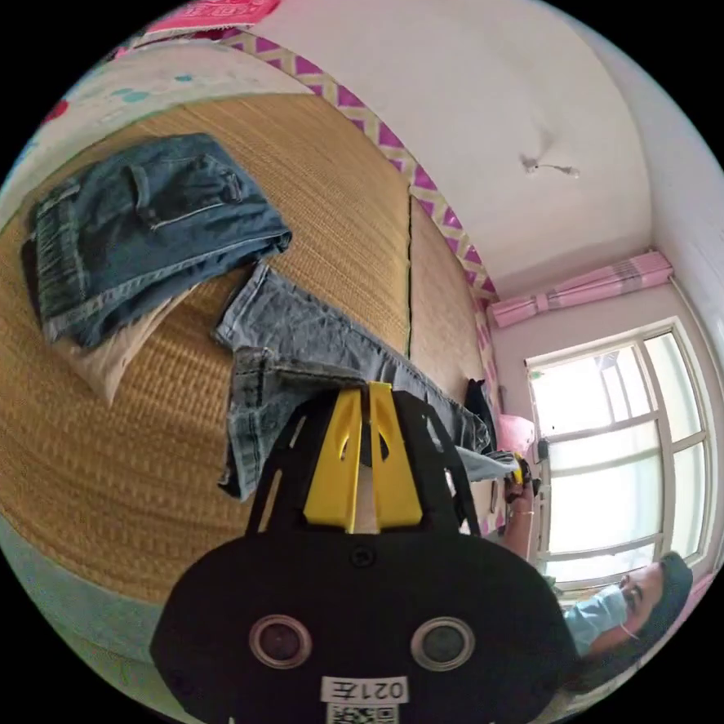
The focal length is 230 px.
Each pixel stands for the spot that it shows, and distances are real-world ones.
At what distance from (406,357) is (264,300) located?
0.48 metres

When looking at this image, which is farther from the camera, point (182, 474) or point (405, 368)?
point (405, 368)

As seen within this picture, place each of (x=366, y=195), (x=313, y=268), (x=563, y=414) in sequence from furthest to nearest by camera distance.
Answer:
(x=563, y=414) → (x=366, y=195) → (x=313, y=268)

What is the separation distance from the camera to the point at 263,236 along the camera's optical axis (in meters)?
0.34

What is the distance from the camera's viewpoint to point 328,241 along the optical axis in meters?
0.60

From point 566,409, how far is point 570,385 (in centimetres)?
25.3

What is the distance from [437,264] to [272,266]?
1286 mm

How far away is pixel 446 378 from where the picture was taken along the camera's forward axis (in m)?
0.97

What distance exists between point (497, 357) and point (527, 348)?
348 mm

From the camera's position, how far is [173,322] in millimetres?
277

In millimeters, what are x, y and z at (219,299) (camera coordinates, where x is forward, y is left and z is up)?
(339, 239, 106)

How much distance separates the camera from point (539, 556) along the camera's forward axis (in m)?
1.17

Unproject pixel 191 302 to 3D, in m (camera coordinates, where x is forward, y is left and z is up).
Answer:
(0.302, 0.269, 0.098)

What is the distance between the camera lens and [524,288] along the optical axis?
2.25 meters

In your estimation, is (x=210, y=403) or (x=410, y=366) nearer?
(x=210, y=403)

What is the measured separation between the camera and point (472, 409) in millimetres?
1100

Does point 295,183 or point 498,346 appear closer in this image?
point 295,183

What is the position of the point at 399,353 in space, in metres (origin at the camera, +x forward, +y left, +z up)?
(0.680, -0.111, 0.027)

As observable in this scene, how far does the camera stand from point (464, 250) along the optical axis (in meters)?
2.07

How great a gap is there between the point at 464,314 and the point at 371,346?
1291 millimetres

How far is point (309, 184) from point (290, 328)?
547 mm

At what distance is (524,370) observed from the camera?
198.4 cm

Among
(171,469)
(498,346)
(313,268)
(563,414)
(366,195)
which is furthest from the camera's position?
(498,346)
